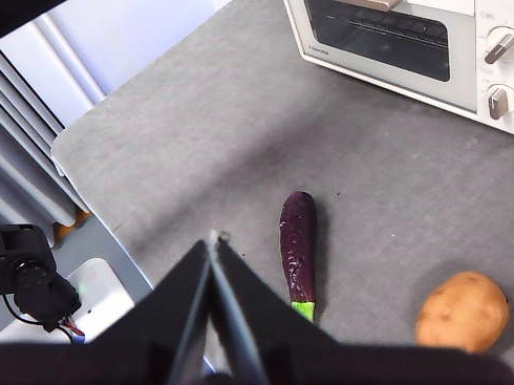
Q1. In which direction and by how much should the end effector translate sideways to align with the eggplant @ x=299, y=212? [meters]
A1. right by 0.104

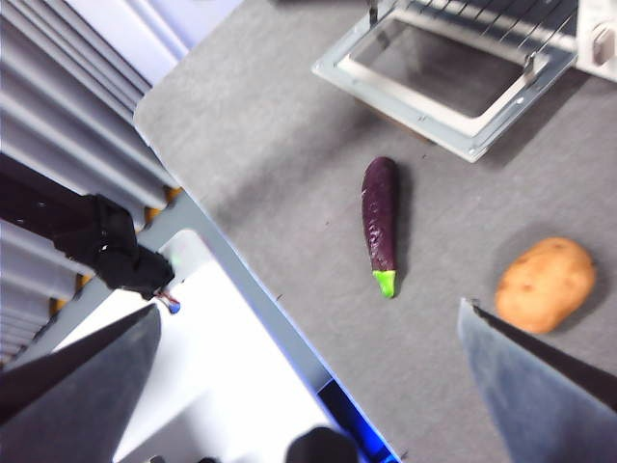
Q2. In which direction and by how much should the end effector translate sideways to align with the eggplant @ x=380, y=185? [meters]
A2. right by 0.074

